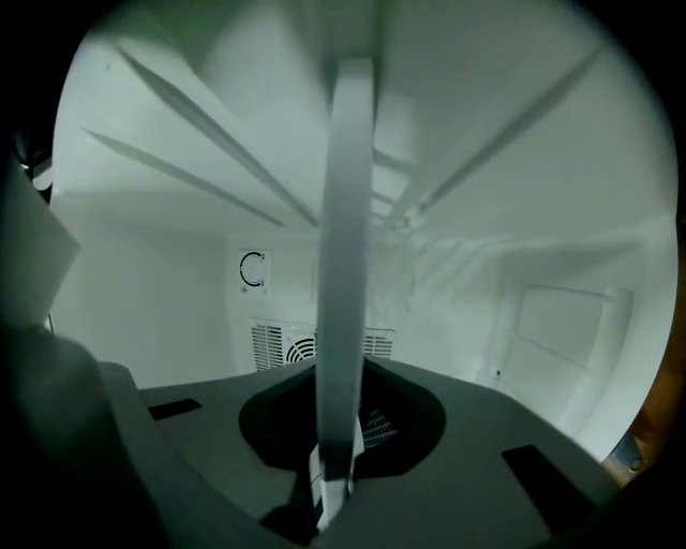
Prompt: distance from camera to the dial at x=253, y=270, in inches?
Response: Around 7.9 inches.

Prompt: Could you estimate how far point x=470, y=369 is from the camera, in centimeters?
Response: Estimated at 18.9 centimeters.

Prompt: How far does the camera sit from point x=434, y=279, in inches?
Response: Approximately 7.5 inches.

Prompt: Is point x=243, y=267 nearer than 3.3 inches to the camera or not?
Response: No.

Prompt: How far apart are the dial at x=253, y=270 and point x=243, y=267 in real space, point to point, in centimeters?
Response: Best guess: 1.7 centimeters.

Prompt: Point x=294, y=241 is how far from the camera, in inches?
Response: Estimated at 7.7 inches.

